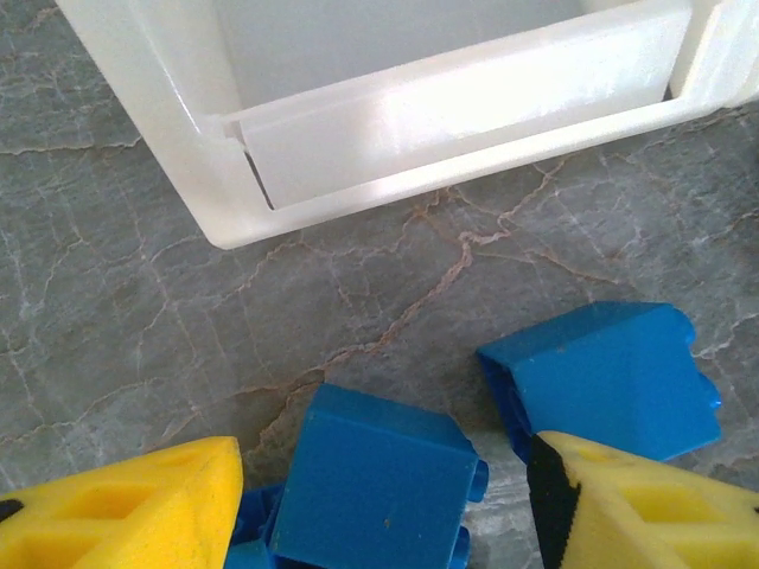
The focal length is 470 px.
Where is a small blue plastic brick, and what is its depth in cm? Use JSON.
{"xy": [605, 372], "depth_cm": 10.0}
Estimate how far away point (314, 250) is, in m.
0.130
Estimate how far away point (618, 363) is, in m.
0.100
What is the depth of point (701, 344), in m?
0.132
